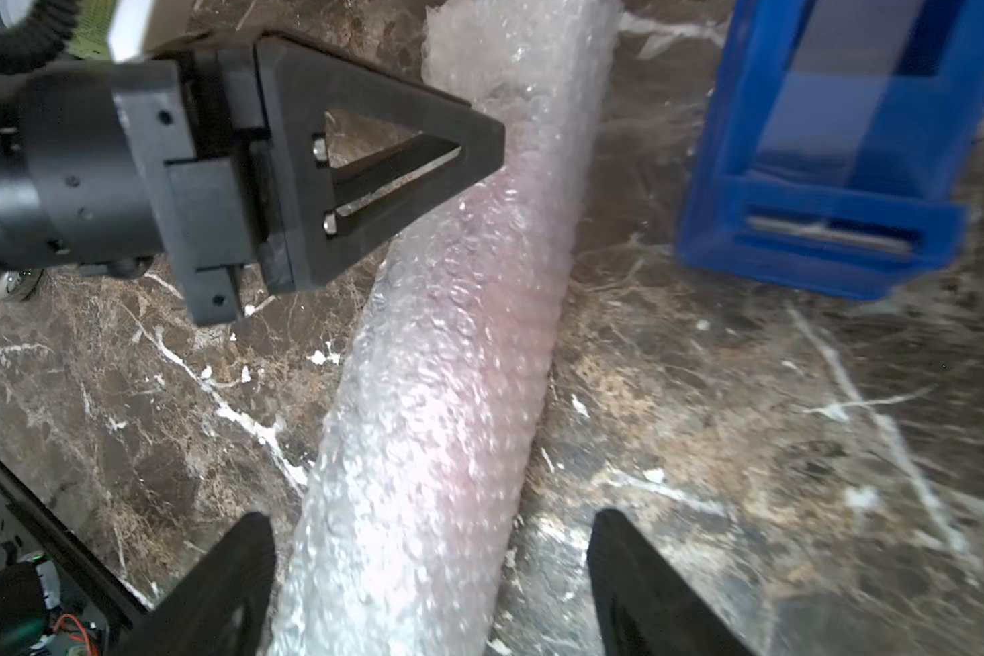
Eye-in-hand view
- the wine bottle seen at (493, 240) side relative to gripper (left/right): right
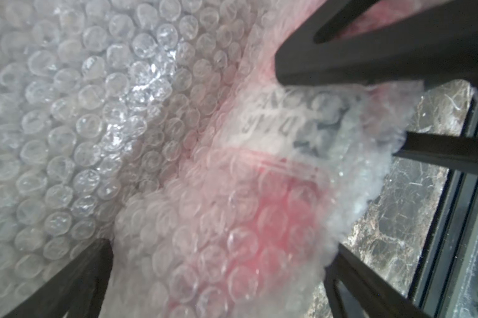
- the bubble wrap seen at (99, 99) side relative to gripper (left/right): left
